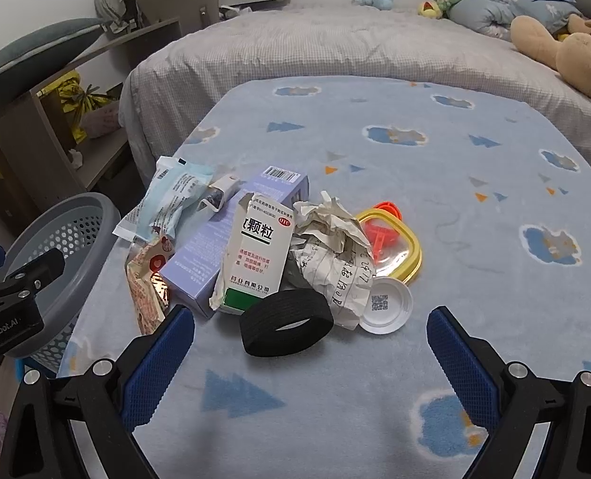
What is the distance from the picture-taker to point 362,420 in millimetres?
153

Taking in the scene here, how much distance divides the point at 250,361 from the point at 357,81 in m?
0.527

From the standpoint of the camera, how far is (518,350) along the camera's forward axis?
0.161m

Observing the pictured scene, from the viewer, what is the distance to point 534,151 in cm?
32.8

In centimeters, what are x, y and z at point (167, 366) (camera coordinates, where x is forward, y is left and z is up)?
(8.8, 4.5, -4.5)

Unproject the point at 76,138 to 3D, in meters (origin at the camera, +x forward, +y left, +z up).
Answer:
(1.055, 1.074, 0.473)

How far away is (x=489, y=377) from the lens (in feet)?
0.204

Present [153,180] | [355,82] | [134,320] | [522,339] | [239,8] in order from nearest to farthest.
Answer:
1. [522,339]
2. [134,320]
3. [153,180]
4. [355,82]
5. [239,8]

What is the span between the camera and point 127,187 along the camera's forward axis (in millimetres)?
1095

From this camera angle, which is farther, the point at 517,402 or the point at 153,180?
the point at 153,180

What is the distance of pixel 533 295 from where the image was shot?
0.615ft

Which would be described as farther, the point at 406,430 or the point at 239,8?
the point at 239,8

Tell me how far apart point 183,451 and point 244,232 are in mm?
157

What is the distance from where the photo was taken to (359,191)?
11.44 inches

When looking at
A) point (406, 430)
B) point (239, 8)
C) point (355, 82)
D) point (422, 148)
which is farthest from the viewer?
point (239, 8)

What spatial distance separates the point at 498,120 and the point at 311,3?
1.725 metres

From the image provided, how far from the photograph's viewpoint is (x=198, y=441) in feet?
0.488

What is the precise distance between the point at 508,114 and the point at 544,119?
0.381 ft

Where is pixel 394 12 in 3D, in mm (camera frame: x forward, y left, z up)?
(1225, -557, 1313)

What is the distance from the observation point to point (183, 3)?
1.022 meters

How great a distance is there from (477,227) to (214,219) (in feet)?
0.801

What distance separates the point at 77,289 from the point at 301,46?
1.976 ft

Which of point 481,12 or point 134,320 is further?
point 481,12
